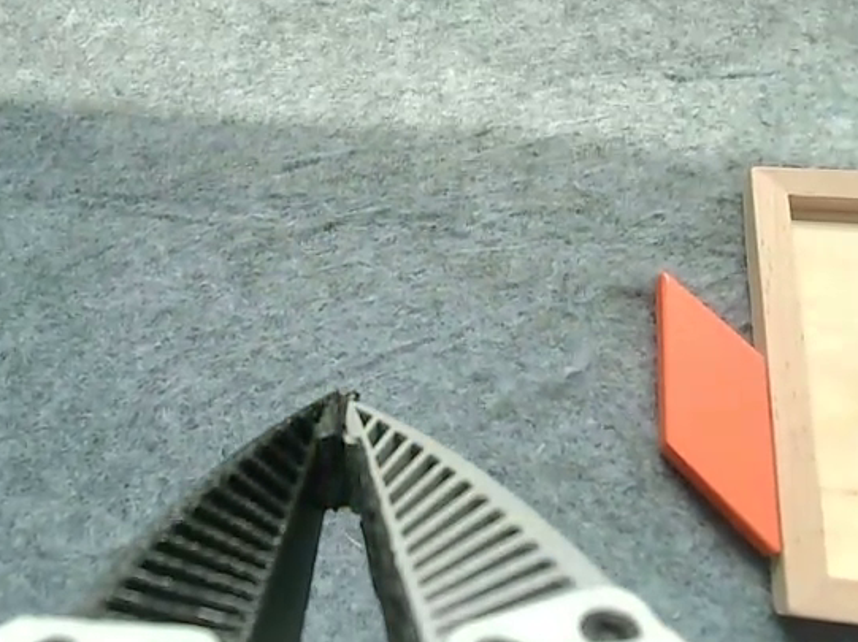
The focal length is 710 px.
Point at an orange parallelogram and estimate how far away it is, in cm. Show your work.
Pixel: (711, 406)
Opposite edges: (658, 417), (769, 410)
Size in pixels = √((769 - 658)² + (417 - 410)²) = 111 px
Actual size ≈ 2.6 cm
Depth = focal length × actual size / size in pixels = 710 × 2.6 / 111 = 16.6 cm
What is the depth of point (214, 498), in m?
0.098
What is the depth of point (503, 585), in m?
0.083
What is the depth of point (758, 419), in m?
0.176
